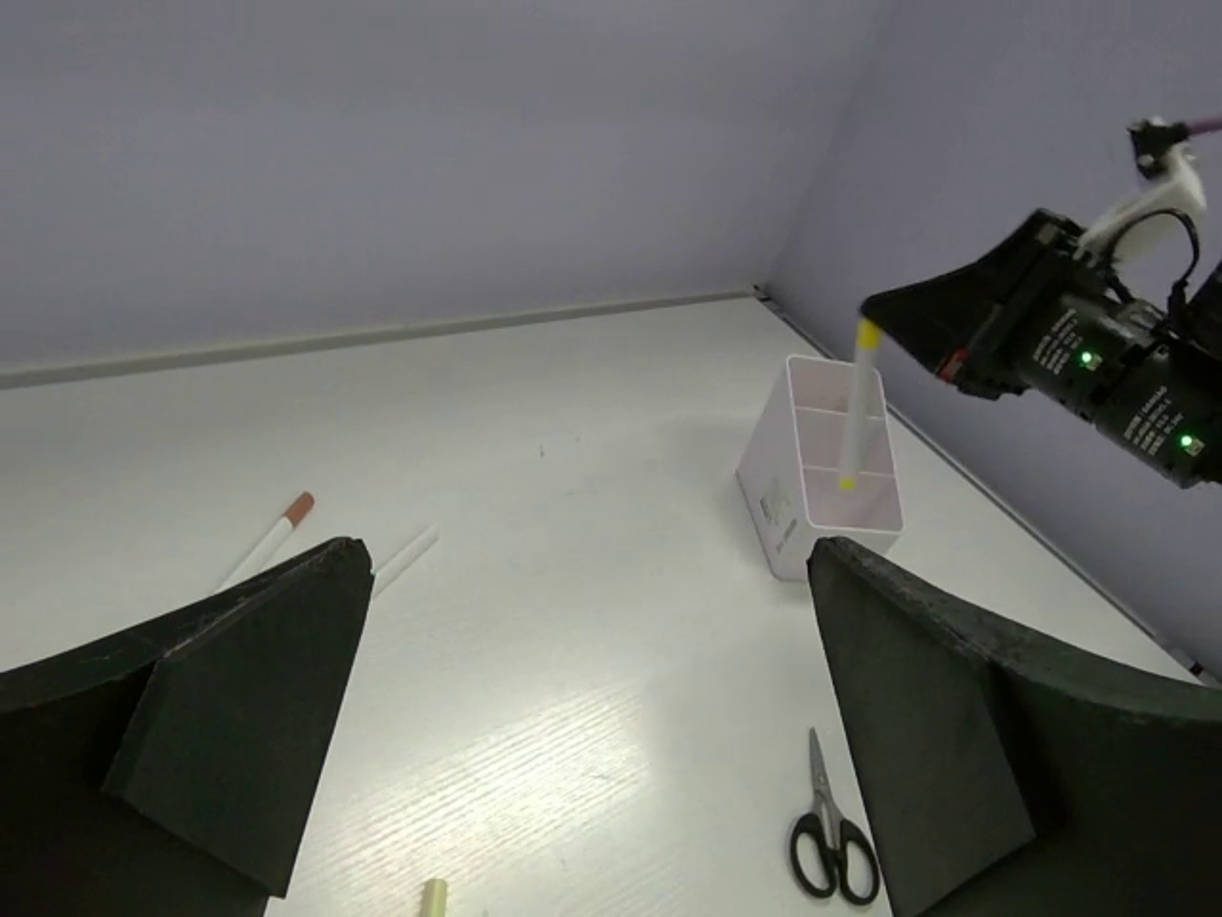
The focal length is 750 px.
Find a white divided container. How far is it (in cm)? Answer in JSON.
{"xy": [816, 499], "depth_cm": 63.7}
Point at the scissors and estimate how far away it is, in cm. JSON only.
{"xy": [835, 841], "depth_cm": 48.0}
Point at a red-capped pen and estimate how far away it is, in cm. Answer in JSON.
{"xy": [277, 535], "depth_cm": 53.4}
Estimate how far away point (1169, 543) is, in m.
0.74
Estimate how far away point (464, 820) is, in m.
0.43
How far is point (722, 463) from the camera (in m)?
0.74
